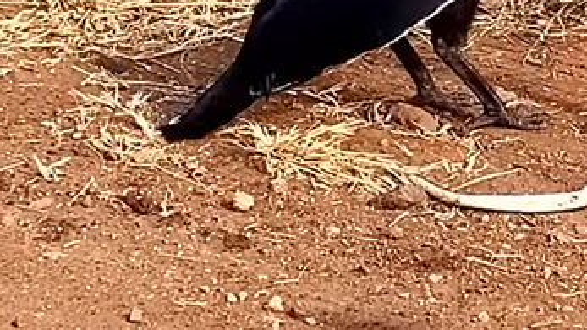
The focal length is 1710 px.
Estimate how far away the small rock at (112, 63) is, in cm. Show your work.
Edge pixels: (94, 60), (134, 67)
Actual size ≈ 10.0 cm
Size in the image = √((134 - 94)² + (67 - 60)²) = 41 px
Distance = focal length × actual size / size in the image = 1710 × 10.0 / 41 = 417.1 cm
